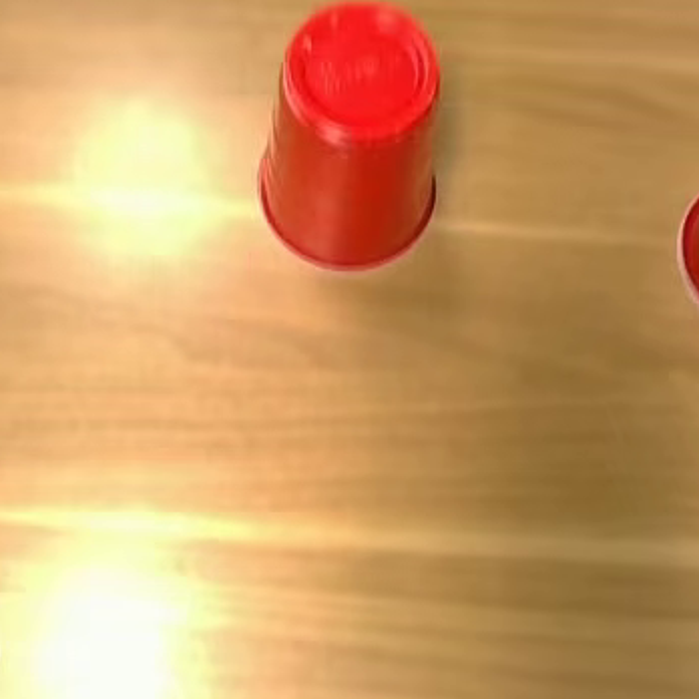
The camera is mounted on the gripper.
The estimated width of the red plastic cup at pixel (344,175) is 7 cm.
